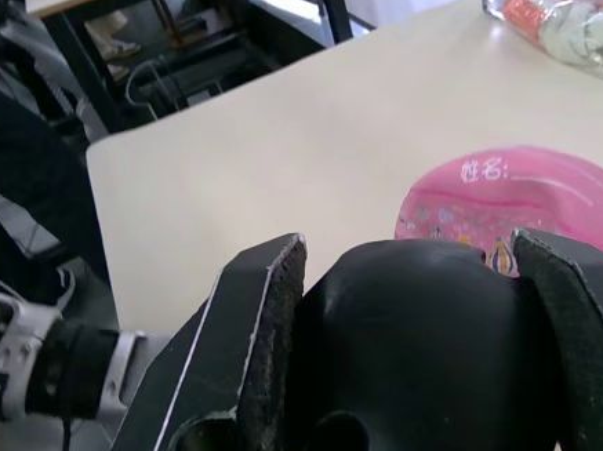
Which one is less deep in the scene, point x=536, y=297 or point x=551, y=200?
point x=536, y=297
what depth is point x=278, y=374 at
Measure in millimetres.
74
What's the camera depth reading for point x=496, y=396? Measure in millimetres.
69
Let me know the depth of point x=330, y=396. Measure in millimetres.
73
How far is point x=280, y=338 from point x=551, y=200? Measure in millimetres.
276
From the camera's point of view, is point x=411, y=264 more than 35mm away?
yes
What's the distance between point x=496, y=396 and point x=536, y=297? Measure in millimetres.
20
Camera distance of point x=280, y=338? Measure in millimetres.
78
